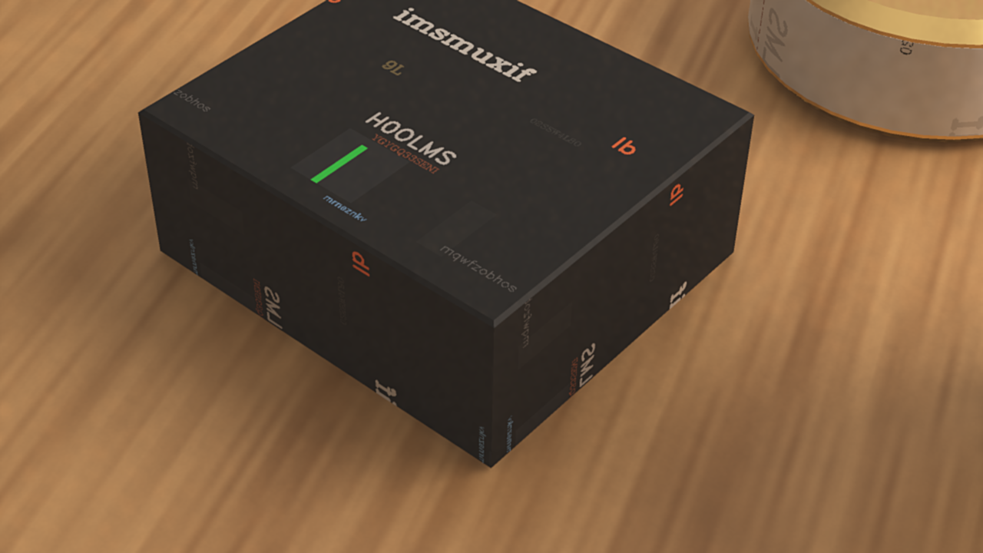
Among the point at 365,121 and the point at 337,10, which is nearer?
the point at 365,121

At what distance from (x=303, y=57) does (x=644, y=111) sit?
7.3 centimetres

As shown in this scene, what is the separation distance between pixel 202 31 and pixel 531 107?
0.123 m

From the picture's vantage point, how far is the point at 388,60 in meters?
0.355

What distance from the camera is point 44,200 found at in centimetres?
38.0

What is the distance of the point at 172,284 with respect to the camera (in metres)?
0.361

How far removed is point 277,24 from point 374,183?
0.123 meters

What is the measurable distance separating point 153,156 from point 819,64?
0.517 feet

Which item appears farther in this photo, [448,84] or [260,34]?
[260,34]

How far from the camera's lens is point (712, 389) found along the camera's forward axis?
340mm

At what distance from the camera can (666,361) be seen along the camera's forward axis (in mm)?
346

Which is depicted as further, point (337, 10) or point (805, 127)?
point (805, 127)

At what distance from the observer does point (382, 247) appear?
1.021ft

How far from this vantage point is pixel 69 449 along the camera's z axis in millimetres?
326

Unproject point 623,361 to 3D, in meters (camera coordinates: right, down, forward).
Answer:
(0.027, 0.018, 0.346)

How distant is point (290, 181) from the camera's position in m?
0.325

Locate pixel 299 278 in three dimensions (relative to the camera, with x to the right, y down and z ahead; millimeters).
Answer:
(-38, 0, 333)
